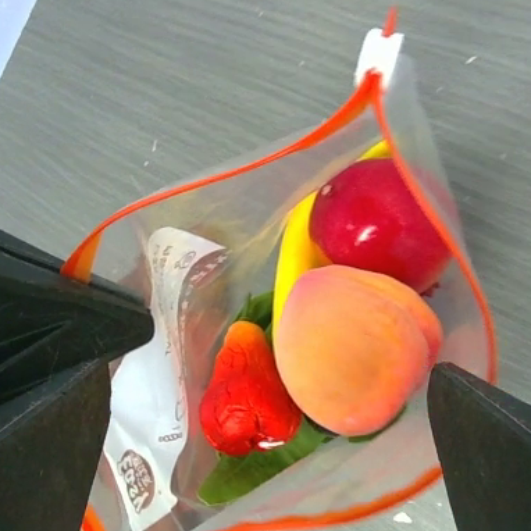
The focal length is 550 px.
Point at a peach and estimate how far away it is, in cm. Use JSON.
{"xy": [357, 339], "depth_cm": 22.2}
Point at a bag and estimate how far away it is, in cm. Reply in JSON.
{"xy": [193, 246], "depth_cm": 21.9}
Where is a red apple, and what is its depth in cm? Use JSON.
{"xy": [370, 225], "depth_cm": 26.5}
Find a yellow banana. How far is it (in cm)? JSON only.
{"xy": [299, 253], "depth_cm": 31.4}
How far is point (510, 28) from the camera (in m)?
0.372
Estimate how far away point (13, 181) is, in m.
0.568
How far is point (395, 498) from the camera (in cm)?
16.4
